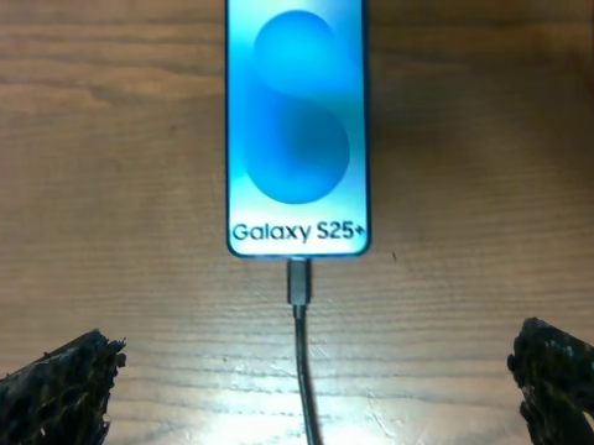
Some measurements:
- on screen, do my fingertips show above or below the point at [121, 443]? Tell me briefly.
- In the image, the fingertips are above the point at [121, 443].
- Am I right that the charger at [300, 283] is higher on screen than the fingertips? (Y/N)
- Y.
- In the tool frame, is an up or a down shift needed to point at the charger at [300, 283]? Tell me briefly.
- Move down.
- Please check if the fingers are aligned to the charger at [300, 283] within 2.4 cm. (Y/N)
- N
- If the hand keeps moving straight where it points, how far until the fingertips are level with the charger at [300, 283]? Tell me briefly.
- Approximately 11 cm.
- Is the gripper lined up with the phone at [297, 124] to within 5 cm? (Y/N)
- Y
